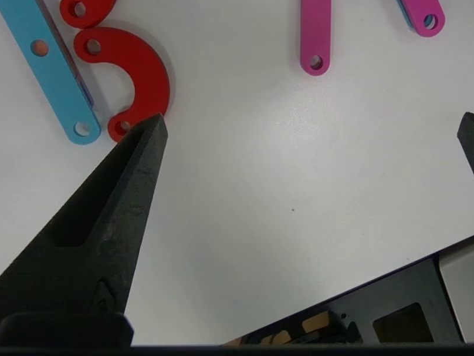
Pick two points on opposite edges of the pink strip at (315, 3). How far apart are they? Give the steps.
Real span ~ 1.8 cm
Endpoints: (300, 3), (330, 4)
Span in pixels = sqrt((330 - 300)**2 + (4 - 3)**2) = 30 px
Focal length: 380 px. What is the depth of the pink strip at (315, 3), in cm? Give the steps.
Depth = focal length * real span / span in pixels = 380 * 1.8 / 30 = 22.8 cm
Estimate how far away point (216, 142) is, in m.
0.25
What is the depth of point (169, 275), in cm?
27.5
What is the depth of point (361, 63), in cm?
24.9
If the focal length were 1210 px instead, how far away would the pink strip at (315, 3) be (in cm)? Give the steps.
Depth = focal length * real span / span in pixels = 1210 * 1.8 / 30 = 72.6 cm
